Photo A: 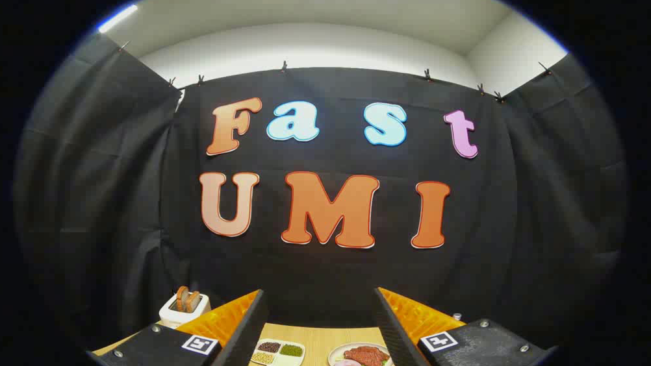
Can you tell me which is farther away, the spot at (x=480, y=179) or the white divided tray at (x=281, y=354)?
The spot at (x=480, y=179).

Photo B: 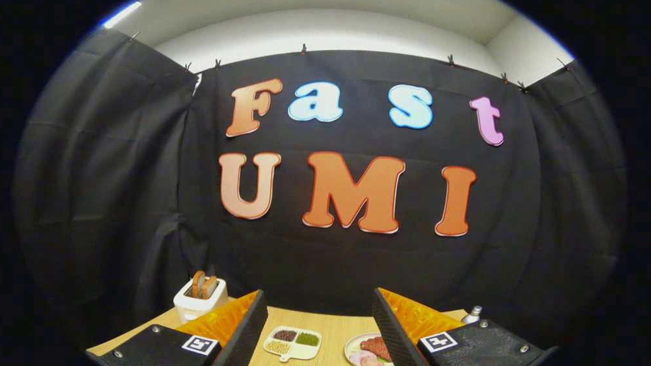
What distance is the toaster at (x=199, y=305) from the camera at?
39.7 cm.

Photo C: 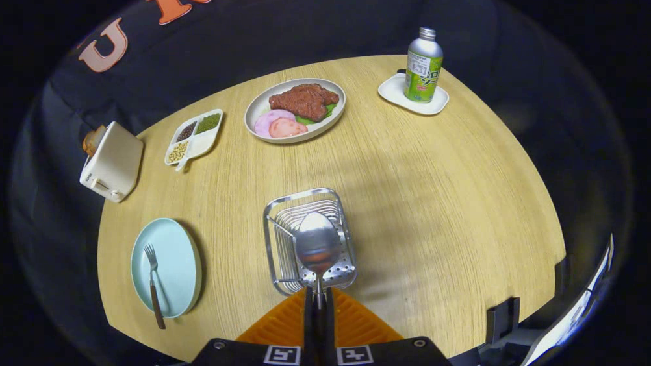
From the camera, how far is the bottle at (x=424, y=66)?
29.0 cm.

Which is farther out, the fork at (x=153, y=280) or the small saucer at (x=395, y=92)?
The small saucer.

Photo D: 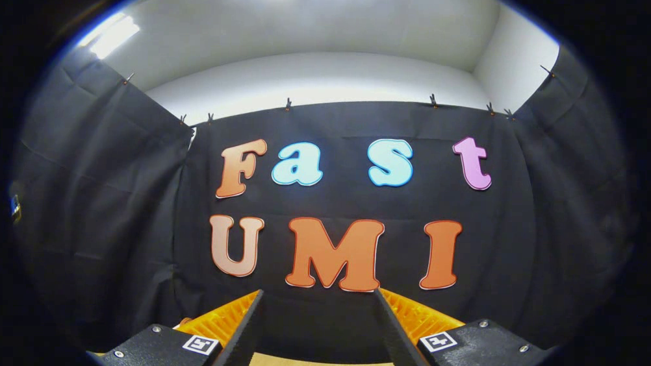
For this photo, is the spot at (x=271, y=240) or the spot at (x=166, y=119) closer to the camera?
The spot at (x=271, y=240).

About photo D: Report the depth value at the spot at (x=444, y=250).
68.7 cm.

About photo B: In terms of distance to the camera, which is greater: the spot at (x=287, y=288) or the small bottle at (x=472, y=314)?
The spot at (x=287, y=288).

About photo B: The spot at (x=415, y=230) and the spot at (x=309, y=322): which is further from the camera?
The spot at (x=415, y=230).

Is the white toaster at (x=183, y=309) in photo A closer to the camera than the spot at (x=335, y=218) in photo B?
Yes.

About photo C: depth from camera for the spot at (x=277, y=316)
9.0 cm.

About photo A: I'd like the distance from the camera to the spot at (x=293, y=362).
38.2 cm.

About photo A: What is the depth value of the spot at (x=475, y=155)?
82.0 cm.

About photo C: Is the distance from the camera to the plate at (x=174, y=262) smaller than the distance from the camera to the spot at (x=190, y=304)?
No.

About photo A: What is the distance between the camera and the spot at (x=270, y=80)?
99.5 cm.

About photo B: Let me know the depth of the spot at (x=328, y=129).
84.5 cm.

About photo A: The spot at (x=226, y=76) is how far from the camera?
108.1 cm.

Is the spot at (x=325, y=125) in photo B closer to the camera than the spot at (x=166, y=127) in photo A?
Yes.

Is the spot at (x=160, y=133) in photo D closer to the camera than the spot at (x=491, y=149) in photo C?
No.

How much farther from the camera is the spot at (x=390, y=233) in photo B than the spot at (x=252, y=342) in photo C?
70.6 cm.

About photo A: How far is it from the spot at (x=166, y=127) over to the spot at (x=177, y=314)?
118.5 cm.

